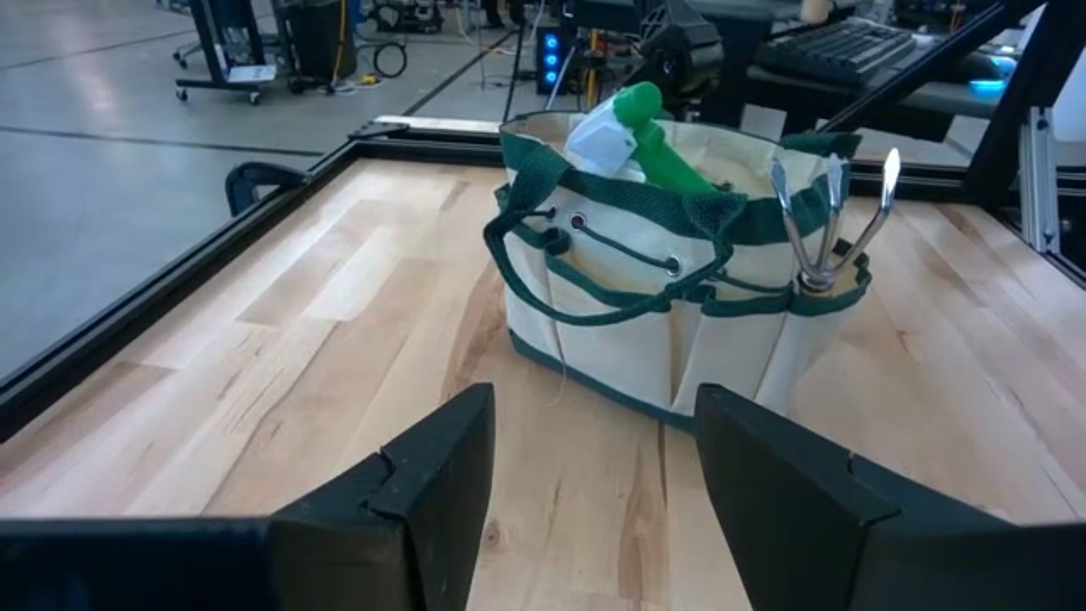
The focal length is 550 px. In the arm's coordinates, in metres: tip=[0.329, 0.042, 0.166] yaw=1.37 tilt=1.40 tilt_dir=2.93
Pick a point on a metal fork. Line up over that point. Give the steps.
Metal fork: at (820, 272)
Where the gripper would land: below the image
Gap right in the image ≈ 0.110 m
Gap up in the image ≈ 0.128 m
Image right, in the arm's axes = (cos(yaw), sin(yaw)) = (cos(1.37), sin(1.37)) = (0.199, 0.980)
Image up, in the arm's axes = (-sin(yaw), cos(yaw)) = (-0.980, 0.199)
Move = gap right × image right + gap up × image up = 0.110 × (0.199, 0.980) + 0.128 × (-0.980, 0.199) = (-0.104, 0.133) m
New position = tip + move = (0.329, 0.042) + (-0.104, 0.133) = (0.225, 0.175) m
Distance to move = √((-0.104)² + 0.133²) = 0.169 m
Lined up to begin with (within 0.02 m)? 0.169 ≥ 0.02, so no
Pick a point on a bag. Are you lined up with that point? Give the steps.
Bag: at (662, 306)
Where the gripper would land: below the image
Gap right in the image ≈ 0.047 m
Gap up in the image ≈ 0.148 m
Image right, in the arm's axes = (cos(yaw), sin(yaw)) = (cos(1.37), sin(1.37)) = (0.199, 0.980)
Image up, in the arm's axes = (-sin(yaw), cos(yaw)) = (-0.980, 0.199)
Move = gap right × image right + gap up × image up = 0.047 × (0.199, 0.980) + 0.148 × (-0.980, 0.199) = (-0.136, 0.076) m
New position = tip + move = (0.329, 0.042) + (-0.136, 0.076) = (0.193, 0.118) m
Distance to move = √((-0.136)² + 0.076²) = 0.156 m
Lined up (within 0.02 m)? 0.156 ≥ 0.02, so no
